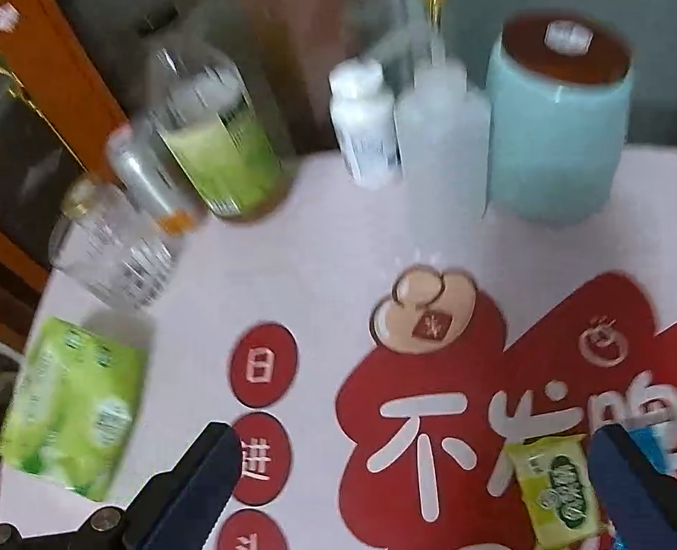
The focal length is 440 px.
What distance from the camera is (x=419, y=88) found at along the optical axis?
0.235m

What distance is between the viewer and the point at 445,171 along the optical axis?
269mm

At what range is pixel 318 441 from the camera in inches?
10.25

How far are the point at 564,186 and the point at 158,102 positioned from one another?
281 millimetres

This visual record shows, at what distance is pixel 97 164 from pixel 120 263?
0.419 feet

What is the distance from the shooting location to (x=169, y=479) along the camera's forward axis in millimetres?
81

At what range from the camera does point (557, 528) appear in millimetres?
184

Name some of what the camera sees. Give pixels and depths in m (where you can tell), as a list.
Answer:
- green-labelled bottle (221, 146): 0.283 m
- green tissue pack (72, 402): 0.274 m
- yellow-green packet (556, 498): 0.193 m
- brown lid (553, 55): 0.208 m
- glass jar (114, 245)

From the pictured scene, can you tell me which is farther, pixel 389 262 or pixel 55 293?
pixel 55 293

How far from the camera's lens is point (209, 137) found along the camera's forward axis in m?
0.275

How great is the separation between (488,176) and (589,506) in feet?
0.734

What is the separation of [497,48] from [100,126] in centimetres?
35.3

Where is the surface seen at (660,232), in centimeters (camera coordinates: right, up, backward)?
(24.7, 3.8, -27.2)

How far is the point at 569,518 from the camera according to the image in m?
0.185

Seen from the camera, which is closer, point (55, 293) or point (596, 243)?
point (596, 243)

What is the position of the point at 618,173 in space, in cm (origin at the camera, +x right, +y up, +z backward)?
(23.2, 9.1, -30.8)

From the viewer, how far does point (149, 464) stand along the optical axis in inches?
10.98

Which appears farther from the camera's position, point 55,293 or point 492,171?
point 55,293
